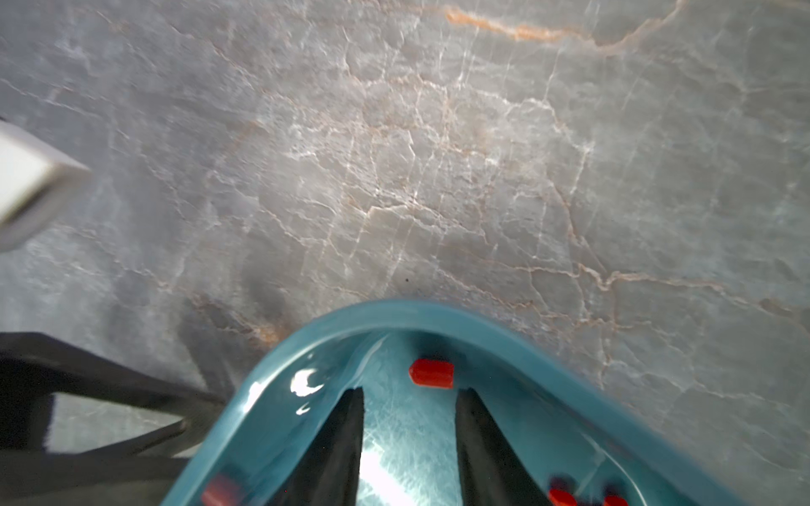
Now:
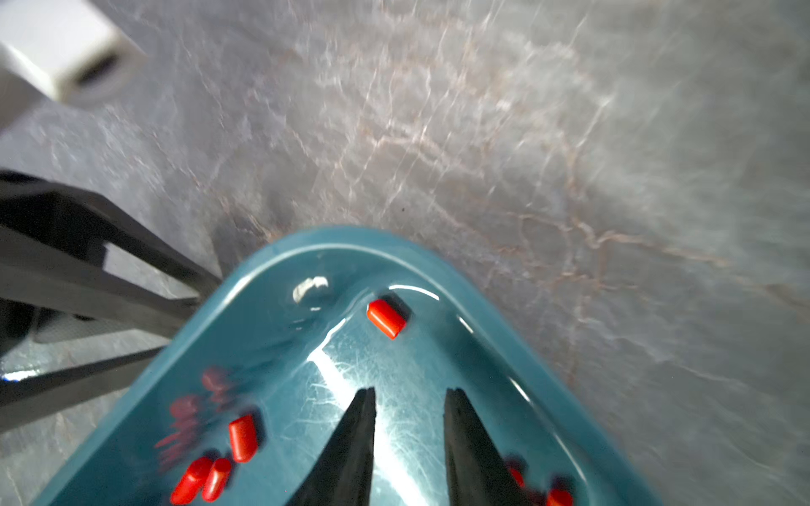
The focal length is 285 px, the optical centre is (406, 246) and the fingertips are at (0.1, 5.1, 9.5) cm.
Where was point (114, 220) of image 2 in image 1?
[63, 365]
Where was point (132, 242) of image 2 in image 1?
[90, 384]
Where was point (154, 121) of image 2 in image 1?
[91, 218]
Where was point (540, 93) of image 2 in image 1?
[525, 146]
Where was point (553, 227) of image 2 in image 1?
[562, 276]
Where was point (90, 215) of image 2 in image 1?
[30, 368]
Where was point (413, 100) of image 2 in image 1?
[398, 164]
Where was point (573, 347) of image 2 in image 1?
[604, 392]
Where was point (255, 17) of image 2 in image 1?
[204, 92]
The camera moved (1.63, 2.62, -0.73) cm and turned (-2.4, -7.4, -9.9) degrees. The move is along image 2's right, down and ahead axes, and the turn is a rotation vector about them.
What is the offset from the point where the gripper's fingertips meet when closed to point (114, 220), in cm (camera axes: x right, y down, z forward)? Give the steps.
Same point in image 1: (63, 365)
Lens distortion: small, but non-square pixels can throw off triangulation
Depth: about 13.1 cm
Right of the camera = (x - centre x) * depth / focal length = (114 - 406) * 13.1 / 285 = -13.4 cm
Down from the camera = (y - centre y) * depth / focal length = (220 - 246) * 13.1 / 285 = -1.2 cm
Offset = (right, down, depth) - fingertips = (-13.4, -1.2, 13.1) - (0.1, 5.1, 9.5) = (-13.5, -6.3, 3.6) cm
Between the fingers? no
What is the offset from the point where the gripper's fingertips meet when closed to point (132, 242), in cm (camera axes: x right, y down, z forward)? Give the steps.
Same point in image 1: (90, 384)
Lens distortion: small, but non-square pixels can throw off triangulation
Depth: about 13.4 cm
Right of the camera = (x - centre x) * depth / focal length = (132 - 406) * 13.4 / 285 = -12.9 cm
Down from the camera = (y - centre y) * depth / focal length = (242 - 246) * 13.4 / 285 = -0.2 cm
Offset = (right, down, depth) - fingertips = (-12.9, -0.2, 13.4) - (0.1, 5.1, 9.5) = (-13.0, -5.3, 3.9) cm
Between the fingers? no
